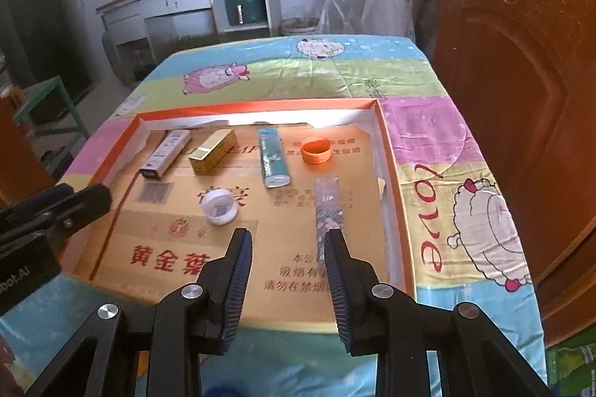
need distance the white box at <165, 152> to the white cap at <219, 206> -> roughly 10.9 centimetres
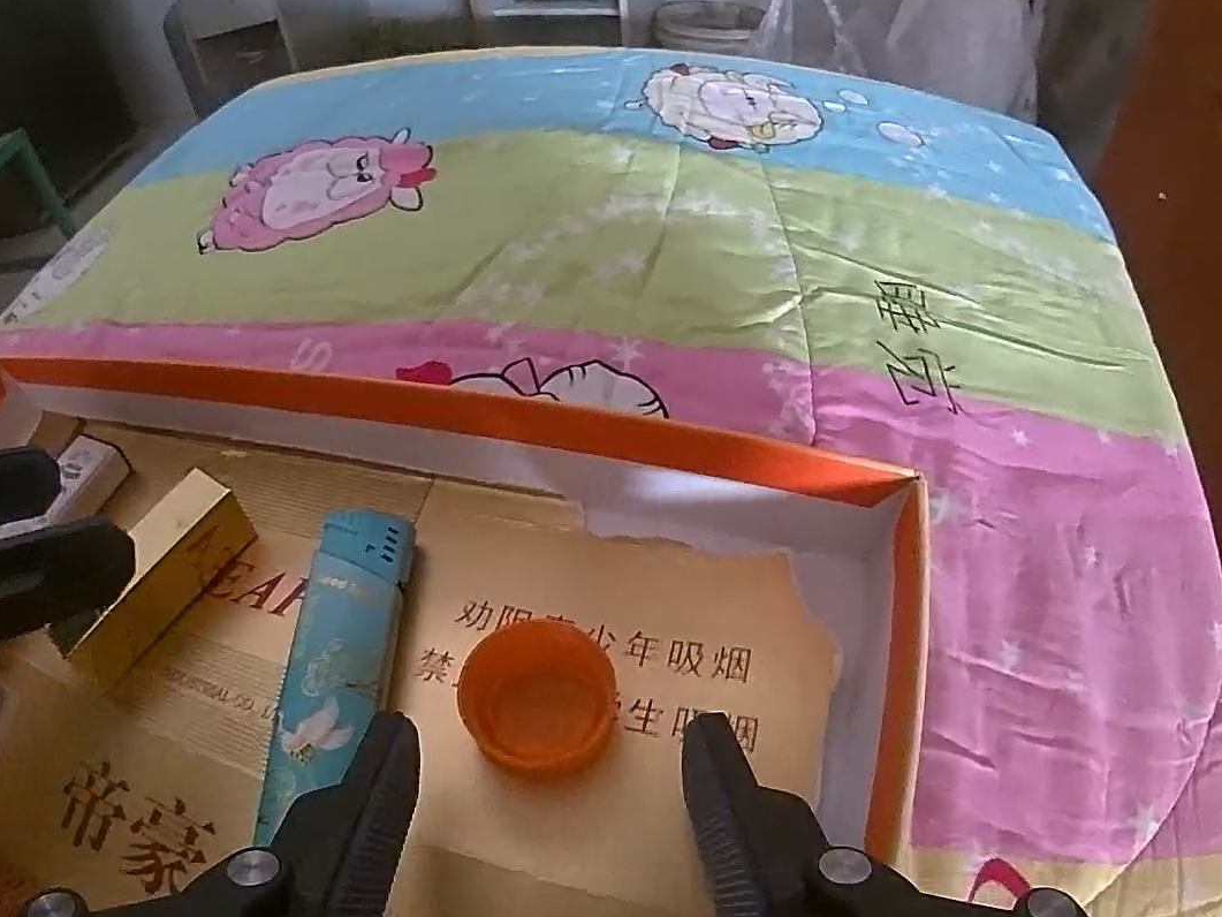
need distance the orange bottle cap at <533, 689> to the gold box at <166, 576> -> roughly 9.5 centimetres
